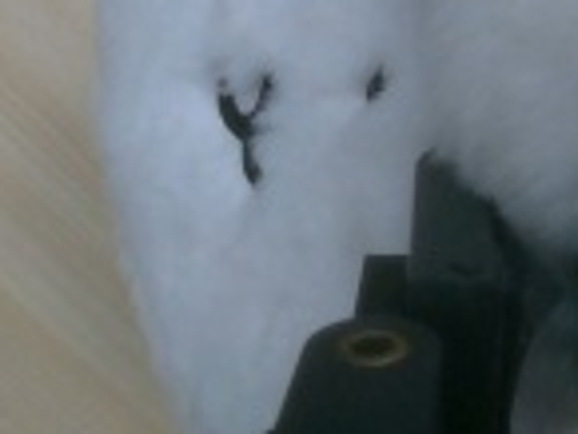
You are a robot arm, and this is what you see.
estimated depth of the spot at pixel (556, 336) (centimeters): 8.9
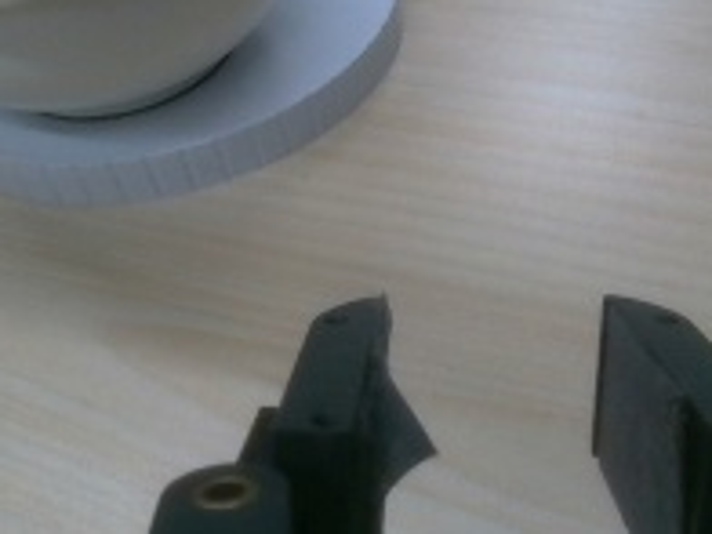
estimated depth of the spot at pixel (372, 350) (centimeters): 9.2
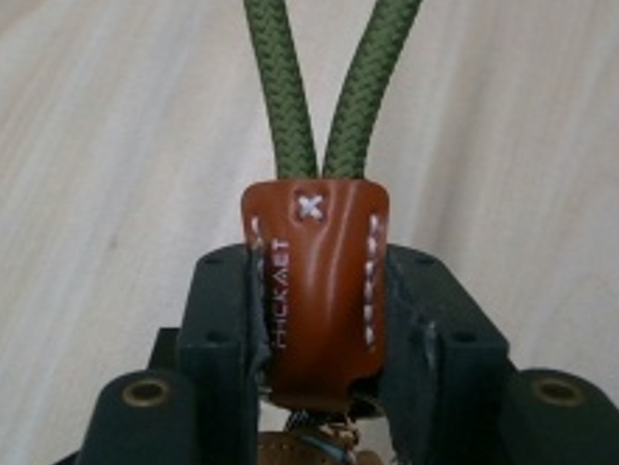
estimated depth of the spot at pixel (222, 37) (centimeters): 19.0
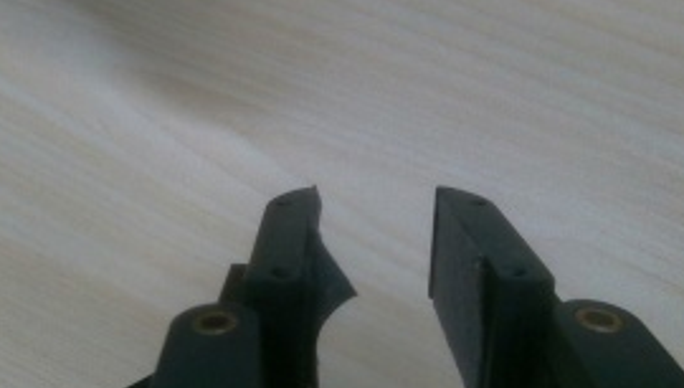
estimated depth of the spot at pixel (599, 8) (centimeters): 17.7
